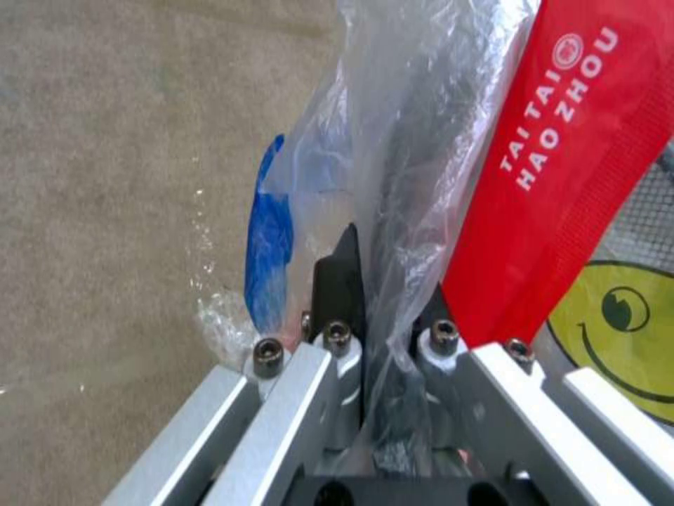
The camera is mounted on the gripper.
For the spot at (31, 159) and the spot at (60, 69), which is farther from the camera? The spot at (60, 69).
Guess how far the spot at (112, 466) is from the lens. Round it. ~40 cm.
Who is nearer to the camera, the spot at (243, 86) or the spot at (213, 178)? The spot at (213, 178).
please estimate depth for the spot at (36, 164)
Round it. ~51 cm.
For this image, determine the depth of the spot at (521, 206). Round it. ~14 cm.
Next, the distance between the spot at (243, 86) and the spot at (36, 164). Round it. ~38 cm.
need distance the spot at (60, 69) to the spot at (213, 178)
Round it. ~30 cm.
